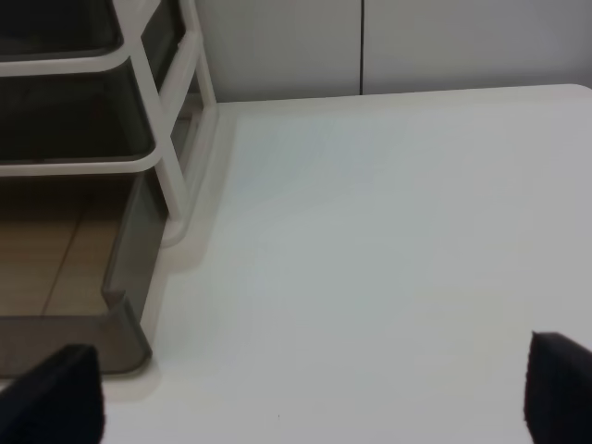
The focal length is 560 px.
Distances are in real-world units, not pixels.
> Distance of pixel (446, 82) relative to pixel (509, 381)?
16.9 in.
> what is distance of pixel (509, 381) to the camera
15.8 in.
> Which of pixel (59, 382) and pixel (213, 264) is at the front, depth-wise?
Pixel (59, 382).
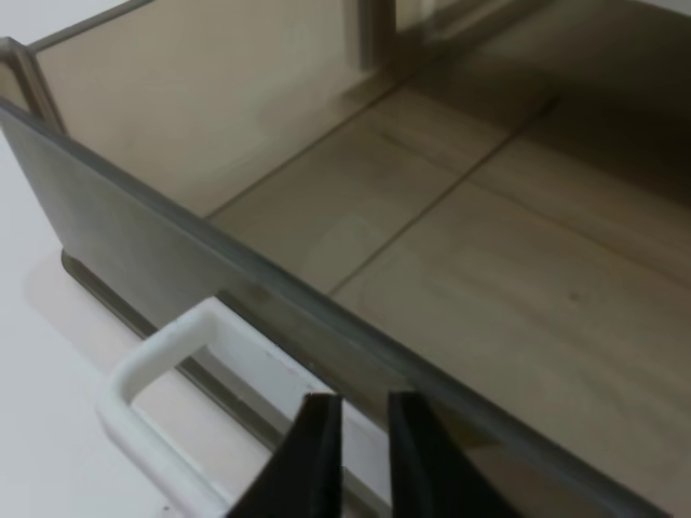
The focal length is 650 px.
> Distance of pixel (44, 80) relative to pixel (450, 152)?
6.7 in.
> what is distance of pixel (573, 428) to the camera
7.9 in.
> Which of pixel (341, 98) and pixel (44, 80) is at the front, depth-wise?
Pixel (44, 80).
